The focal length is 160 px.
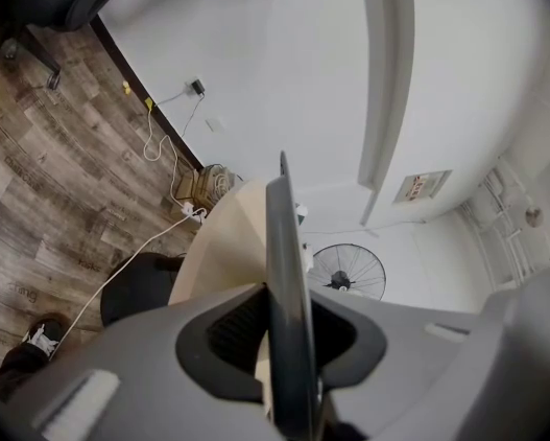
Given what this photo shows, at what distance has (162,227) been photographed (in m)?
0.82

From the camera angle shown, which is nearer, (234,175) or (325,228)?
(234,175)

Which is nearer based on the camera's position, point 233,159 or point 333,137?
point 333,137

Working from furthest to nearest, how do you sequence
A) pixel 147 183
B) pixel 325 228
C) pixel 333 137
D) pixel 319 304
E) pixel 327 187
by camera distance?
1. pixel 325 228
2. pixel 327 187
3. pixel 333 137
4. pixel 147 183
5. pixel 319 304

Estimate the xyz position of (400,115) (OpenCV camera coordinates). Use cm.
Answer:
(71.2, -57.9, 63.5)

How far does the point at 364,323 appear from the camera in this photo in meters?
0.06

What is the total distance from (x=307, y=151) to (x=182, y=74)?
90.5 centimetres

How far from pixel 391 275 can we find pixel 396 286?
0.14 m

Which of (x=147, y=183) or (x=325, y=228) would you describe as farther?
(x=325, y=228)

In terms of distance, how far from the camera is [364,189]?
4.228ft

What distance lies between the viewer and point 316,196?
55.08 inches

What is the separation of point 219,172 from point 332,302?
3.738 feet

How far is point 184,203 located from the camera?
910 millimetres

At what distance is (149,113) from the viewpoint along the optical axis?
2.267 feet

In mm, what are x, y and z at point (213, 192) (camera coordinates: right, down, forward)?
(-414, -183, 1000)

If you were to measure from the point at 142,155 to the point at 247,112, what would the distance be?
0.66 metres

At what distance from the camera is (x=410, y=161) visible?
884mm

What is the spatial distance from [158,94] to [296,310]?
1168mm

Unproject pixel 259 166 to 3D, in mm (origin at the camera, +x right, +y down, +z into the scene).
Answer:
(-120, -414, 1161)

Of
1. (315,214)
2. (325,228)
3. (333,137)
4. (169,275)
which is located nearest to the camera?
(169,275)

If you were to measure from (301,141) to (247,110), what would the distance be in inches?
15.71

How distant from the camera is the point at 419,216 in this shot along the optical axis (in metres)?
1.58

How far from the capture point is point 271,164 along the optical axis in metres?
1.14
